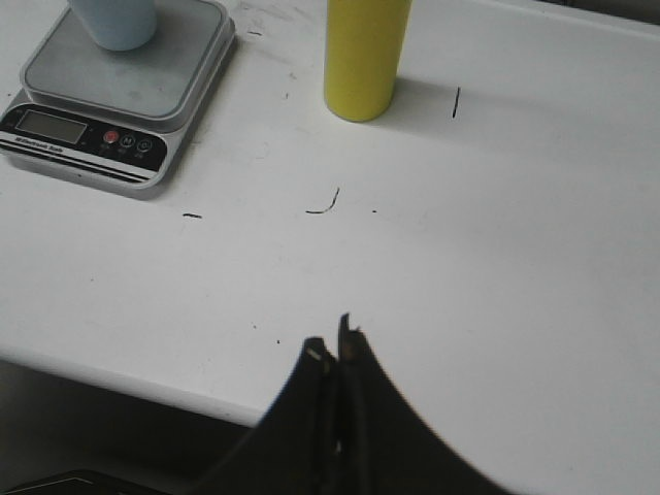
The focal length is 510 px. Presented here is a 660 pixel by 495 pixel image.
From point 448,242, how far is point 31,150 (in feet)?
1.120

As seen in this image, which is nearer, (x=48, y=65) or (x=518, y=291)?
(x=518, y=291)

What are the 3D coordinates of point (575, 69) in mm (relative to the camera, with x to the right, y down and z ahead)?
(247, -165, 509)

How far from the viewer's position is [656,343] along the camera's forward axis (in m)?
0.376

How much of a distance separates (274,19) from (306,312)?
316 mm

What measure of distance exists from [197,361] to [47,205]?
18.1 cm

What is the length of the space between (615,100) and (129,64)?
44.8 cm

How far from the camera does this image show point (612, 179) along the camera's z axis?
44.7 cm

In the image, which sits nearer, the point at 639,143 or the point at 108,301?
the point at 108,301

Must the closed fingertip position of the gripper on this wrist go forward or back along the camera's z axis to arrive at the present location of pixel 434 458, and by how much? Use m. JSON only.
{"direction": "back", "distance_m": 0.049}

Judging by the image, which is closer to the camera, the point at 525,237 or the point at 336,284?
the point at 336,284

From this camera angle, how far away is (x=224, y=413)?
341 millimetres

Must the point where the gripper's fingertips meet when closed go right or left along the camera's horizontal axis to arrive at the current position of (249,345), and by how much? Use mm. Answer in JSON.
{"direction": "left", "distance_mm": 58}

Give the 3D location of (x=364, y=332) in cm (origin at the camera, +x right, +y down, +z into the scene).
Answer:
(2.8, 7.1, 37.1)

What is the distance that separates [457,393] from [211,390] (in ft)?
0.552

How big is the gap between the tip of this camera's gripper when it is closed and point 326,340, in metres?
0.254

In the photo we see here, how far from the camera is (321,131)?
456mm

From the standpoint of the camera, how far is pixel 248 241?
402 mm

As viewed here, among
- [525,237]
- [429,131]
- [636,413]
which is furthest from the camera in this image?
[429,131]

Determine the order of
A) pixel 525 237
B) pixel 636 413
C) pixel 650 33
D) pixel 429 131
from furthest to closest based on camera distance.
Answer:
pixel 650 33 > pixel 429 131 > pixel 525 237 > pixel 636 413

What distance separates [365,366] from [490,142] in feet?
1.332

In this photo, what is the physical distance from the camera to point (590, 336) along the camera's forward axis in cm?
37.7

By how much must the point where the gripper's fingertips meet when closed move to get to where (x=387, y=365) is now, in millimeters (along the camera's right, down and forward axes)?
(40, 60, 244)

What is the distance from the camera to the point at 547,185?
17.36 inches

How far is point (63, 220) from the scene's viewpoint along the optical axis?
402 mm

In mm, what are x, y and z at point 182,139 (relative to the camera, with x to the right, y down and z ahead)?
(-121, -80, 426)

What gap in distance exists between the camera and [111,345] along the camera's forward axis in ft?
1.169
